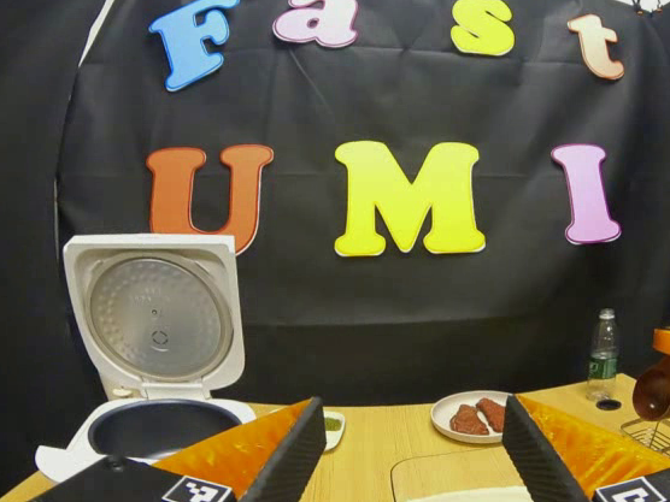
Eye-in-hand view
Question: Depth check: which is nearer the camera, the white rice cooker @ [154, 362] or the surface at [233, 134]?
Answer: the white rice cooker @ [154, 362]

Question: Of the surface at [474, 261] and the surface at [201, 450], which sits deeper in the scene?
Answer: the surface at [474, 261]

Question: How far apart, point to point, are the surface at [534, 420] and the white rice cooker @ [154, 362]? Report lengths in inches. Roughly is fine. Don't use digits.
Answer: eighteen inches

Question: Depth of the surface at [498, 456] from the viewer? Report lengths in inches. Roughly is fine. Don't use digits.
Answer: eighteen inches

Question: I'd like the distance from the camera to the surface at [605, 400]. Report lengths in inches. Roughly is fine. Don't use digits.
Answer: twenty-two inches

Question: How far does the surface at [534, 420] lie from the point of view of this shot? Report lengths in inches. Roughly is fine. Don't use digits.
Answer: four inches

Question: What is the distance between the camera and the surface at [345, 185]? Report lengths in inches. Roughly is fine. Don't use digits.
Answer: thirty-two inches

